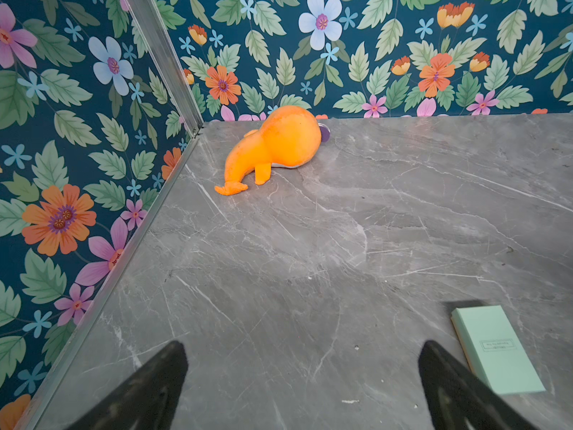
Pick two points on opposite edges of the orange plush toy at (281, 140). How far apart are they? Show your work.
True size ≈ 19.2 cm
Endpoints: (224, 169), (317, 123)
Size in pixels = √((317 - 224)² + (169 - 123)²) = 104 px
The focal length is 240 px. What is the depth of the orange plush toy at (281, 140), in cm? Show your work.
Distance from the camera = focal length × true size / size in pixels = 240 × 19.2 / 104 = 44.3 cm
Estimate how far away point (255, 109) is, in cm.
62.0
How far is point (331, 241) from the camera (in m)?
0.383
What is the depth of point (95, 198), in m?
0.415
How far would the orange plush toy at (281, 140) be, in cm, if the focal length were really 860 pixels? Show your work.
Distance from the camera = focal length × true size / size in pixels = 860 × 19.2 / 104 = 158.8 cm
